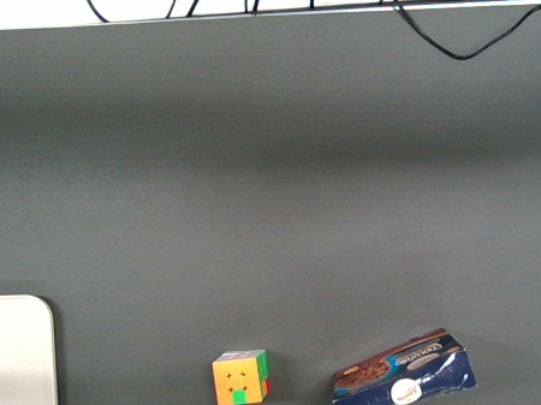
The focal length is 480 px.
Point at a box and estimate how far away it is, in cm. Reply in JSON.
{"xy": [424, 367], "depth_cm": 53.2}
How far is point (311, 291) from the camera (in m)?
0.626
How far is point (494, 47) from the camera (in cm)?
60.4
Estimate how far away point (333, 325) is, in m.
0.628
